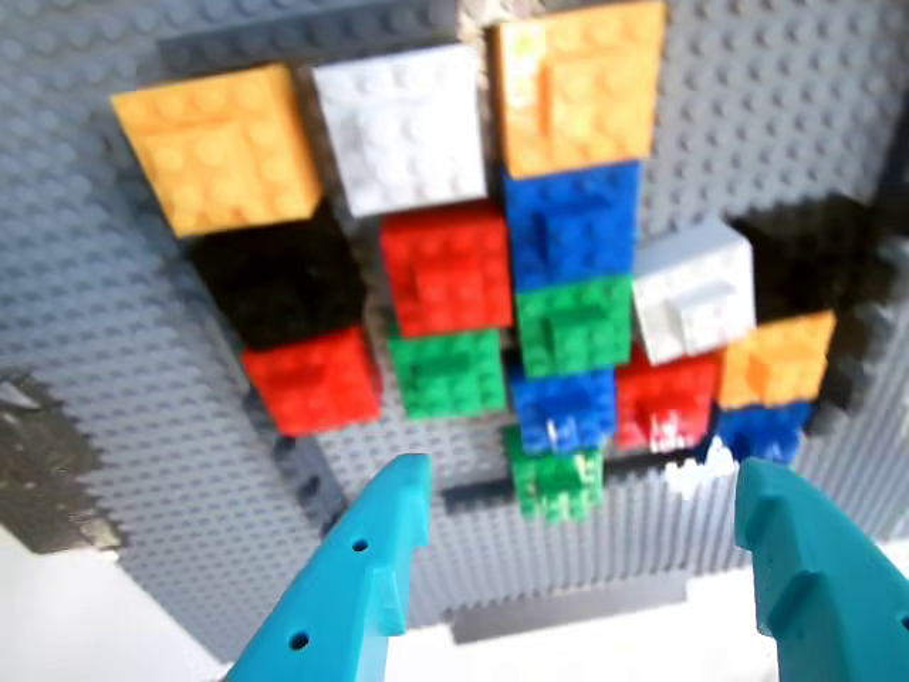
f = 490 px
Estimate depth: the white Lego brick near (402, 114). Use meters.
0.097 m

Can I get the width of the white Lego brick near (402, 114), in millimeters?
30 mm

